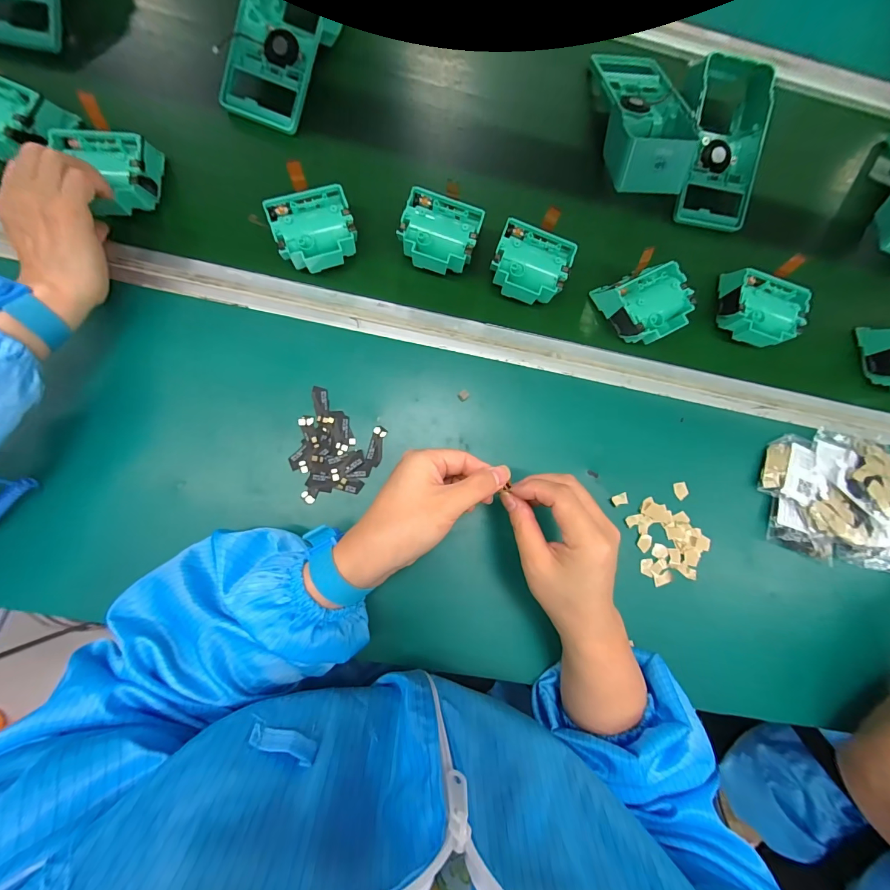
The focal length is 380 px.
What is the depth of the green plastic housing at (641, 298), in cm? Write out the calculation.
Edges: (608, 322), (692, 289)
Physical size ≈ 9.3 cm
Size in pixels = √((692 - 608)² + (322 - 289)²) = 90 px
Depth = focal length × physical size / size in pixels = 380 × 9.3 / 90 = 39.3 cm
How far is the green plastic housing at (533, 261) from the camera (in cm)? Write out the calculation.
Edges: (494, 252), (567, 279)
Physical size ≈ 7.9 cm
Size in pixels = √((567 - 494)² + (279 - 252)²) = 78 px
Depth = focal length × physical size / size in pixels = 380 × 7.9 / 78 = 38.5 cm
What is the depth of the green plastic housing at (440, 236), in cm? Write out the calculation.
Edges: (399, 220), (475, 246)
Physical size ≈ 8.1 cm
Size in pixels = √((475 - 399)² + (246 - 220)²) = 80 px
Depth = focal length × physical size / size in pixels = 380 × 8.1 / 80 = 38.5 cm
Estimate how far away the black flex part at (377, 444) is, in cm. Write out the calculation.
Edges: (382, 427), (370, 468)
Physical size ≈ 4.1 cm
Size in pixels = √((382 - 370)² + (468 - 427)²) = 43 px
Depth = focal length × physical size / size in pixels = 380 × 4.1 / 43 = 36.2 cm
